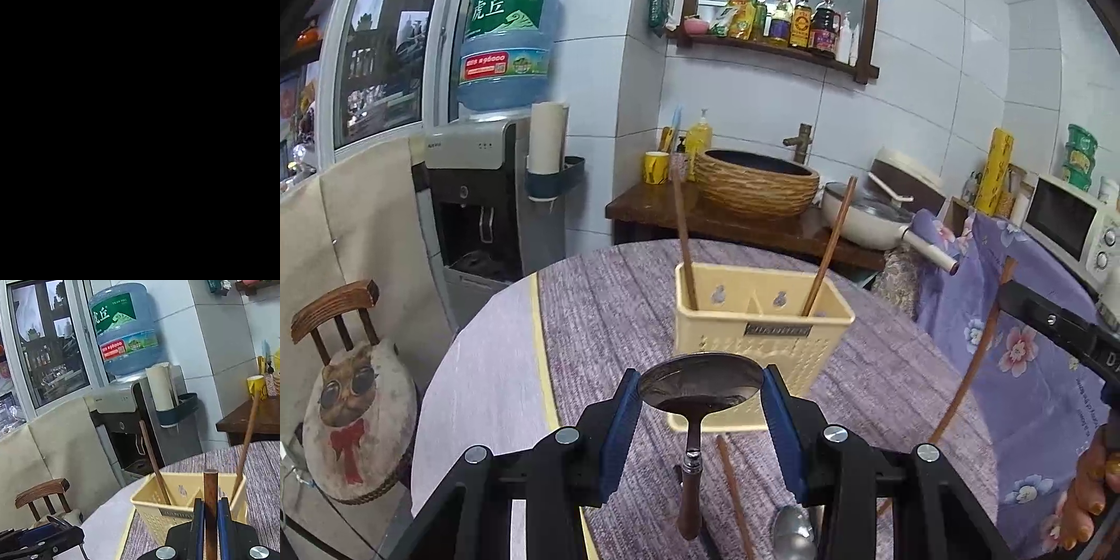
Camera-to-spot at pixel (x=124, y=397) range (centimeters)? A rough figure will do.
About 94 centimeters.
How far is the spot at pixel (x=103, y=381) from me, looking through this camera (centimeters)? A rough figure will do.
About 123 centimeters.
How far does the spot at pixel (x=16, y=435) sit from the spot at pixel (x=124, y=397) (centimeters)? A rough figure will do.
About 50 centimeters.
How far is the spot at pixel (x=127, y=538) from where the picture was taken (centimeters)? A rough figure will do.
About 46 centimeters.
